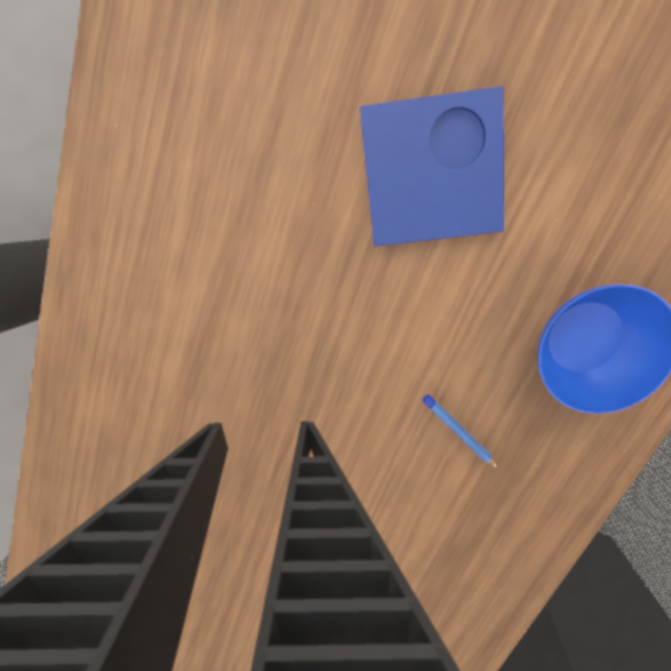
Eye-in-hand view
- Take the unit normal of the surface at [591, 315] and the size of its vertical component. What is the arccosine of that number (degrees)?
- around 0 degrees
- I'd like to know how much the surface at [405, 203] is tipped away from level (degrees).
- around 0 degrees
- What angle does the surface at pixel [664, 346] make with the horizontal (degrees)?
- around 69 degrees
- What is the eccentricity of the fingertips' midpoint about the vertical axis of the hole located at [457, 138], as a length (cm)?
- around 14 centimeters
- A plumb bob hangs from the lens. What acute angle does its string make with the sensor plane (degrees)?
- around 72 degrees
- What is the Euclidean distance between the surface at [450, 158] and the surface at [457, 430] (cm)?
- around 22 centimeters
